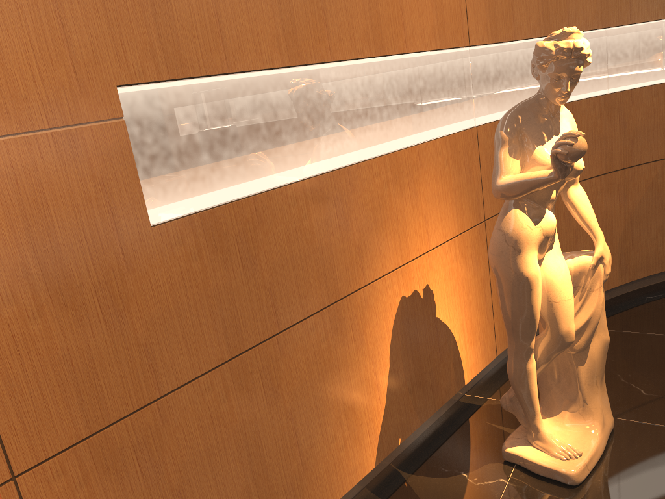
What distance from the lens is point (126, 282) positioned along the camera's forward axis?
65.3 inches

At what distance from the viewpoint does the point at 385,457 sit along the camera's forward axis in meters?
2.64

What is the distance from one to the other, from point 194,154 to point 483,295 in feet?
6.52

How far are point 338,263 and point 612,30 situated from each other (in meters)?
2.63

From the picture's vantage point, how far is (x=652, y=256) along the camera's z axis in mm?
4159

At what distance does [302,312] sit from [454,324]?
1.13m

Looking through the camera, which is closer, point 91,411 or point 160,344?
point 91,411

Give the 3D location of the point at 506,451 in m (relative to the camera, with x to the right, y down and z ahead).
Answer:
(0.79, 0.92, 2.61)

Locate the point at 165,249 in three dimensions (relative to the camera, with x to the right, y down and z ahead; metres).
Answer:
(-0.50, 0.00, 1.74)

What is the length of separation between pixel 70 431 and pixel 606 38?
3.69 meters

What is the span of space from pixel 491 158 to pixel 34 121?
2371mm

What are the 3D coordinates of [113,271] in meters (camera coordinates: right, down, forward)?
(-0.62, 0.06, 1.63)

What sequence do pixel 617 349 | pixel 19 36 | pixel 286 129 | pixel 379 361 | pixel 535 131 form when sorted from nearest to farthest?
pixel 19 36 < pixel 286 129 < pixel 535 131 < pixel 379 361 < pixel 617 349

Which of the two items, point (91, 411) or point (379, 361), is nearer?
point (91, 411)

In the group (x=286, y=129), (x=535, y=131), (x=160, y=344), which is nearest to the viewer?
(x=160, y=344)

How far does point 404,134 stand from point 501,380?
63.4 inches

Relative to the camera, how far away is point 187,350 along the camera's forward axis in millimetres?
1823

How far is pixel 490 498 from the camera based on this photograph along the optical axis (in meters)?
2.44

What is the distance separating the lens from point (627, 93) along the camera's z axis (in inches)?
149

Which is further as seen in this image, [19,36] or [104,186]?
[104,186]

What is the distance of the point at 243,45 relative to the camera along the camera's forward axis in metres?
1.90

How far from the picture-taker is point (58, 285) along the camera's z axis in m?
1.52

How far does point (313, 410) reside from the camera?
2.27m
